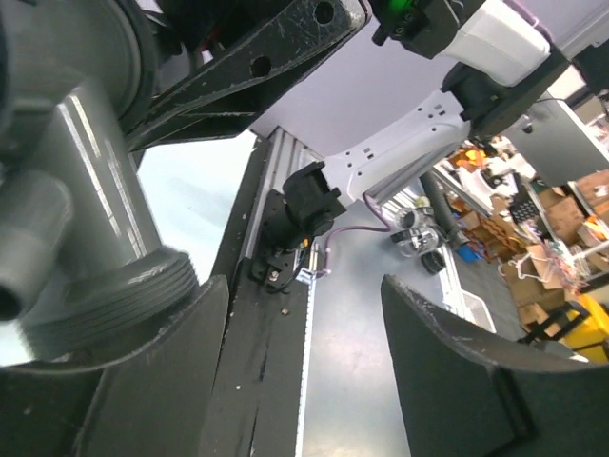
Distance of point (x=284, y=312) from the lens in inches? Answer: Around 21.0 in.
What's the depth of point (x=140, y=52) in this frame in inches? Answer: Looks like 6.0 in.
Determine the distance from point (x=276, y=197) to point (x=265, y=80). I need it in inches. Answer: The distance is about 18.9 in.
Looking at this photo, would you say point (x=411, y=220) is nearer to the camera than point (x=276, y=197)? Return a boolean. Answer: false
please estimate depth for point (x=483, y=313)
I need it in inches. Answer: 100.1 in or so.
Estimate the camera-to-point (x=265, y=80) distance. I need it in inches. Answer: 7.0 in or so.
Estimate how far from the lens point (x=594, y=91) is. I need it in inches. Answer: 30.3 in from the camera.
